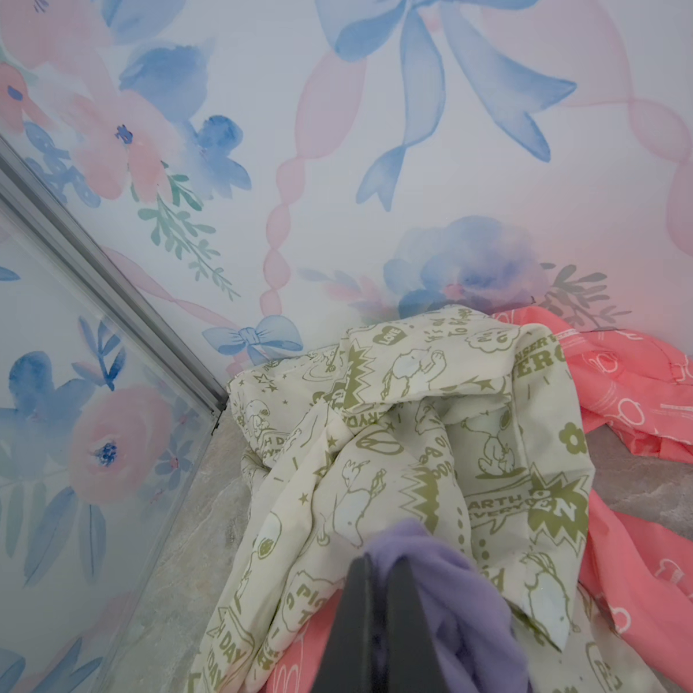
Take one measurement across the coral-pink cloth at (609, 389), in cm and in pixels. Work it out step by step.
Physical span ≈ 9.3 cm
Edge pixels: (601, 424), (625, 330)
Apparent span = √((625 - 601)² + (424 - 330)²) = 97 px
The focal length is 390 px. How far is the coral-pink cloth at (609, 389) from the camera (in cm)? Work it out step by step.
Distance = focal length · physical span / apparent span = 390 · 9.3 / 97 = 37.4 cm
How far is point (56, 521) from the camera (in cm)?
41.0
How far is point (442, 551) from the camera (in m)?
0.084
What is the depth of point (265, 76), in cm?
28.5
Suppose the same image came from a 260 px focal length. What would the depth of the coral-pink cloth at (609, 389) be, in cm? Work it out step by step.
Distance = focal length · physical span / apparent span = 260 · 9.3 / 97 = 24.9 cm
